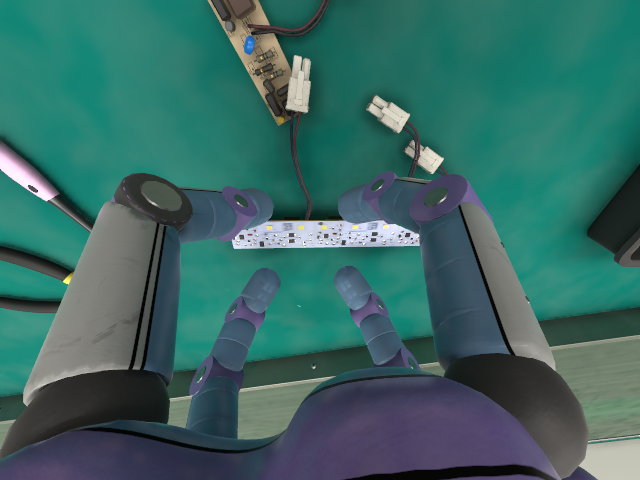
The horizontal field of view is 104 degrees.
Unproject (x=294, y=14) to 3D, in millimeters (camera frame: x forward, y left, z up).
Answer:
(122, 12, 109)

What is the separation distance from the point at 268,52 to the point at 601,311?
0.415m

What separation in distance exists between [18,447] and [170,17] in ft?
0.533

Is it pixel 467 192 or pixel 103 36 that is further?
pixel 103 36

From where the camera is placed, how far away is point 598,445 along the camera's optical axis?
1.999ft

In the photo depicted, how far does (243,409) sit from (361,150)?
0.339m

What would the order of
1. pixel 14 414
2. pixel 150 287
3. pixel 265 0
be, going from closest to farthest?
pixel 150 287, pixel 265 0, pixel 14 414

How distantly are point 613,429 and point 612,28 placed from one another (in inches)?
26.44

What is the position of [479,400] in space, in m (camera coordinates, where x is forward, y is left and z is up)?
(0.029, -0.018, -0.019)

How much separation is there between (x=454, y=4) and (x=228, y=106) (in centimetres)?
12.6

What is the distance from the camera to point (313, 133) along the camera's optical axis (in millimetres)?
155

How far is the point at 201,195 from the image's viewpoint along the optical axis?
10.0cm

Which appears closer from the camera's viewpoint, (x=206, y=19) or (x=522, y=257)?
(x=206, y=19)

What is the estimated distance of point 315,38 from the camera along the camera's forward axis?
0.128 metres

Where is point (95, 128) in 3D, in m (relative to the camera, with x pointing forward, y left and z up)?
(0.147, 0.131, 0.065)

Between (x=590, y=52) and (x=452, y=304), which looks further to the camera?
(x=590, y=52)

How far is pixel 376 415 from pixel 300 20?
0.160 m

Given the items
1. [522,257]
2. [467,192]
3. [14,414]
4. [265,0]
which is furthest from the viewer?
[14,414]

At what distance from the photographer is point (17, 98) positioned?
0.136 meters

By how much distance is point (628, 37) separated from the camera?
0.134 metres

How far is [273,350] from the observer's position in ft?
0.965

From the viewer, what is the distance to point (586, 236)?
0.216 meters

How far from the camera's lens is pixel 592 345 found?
0.271 m
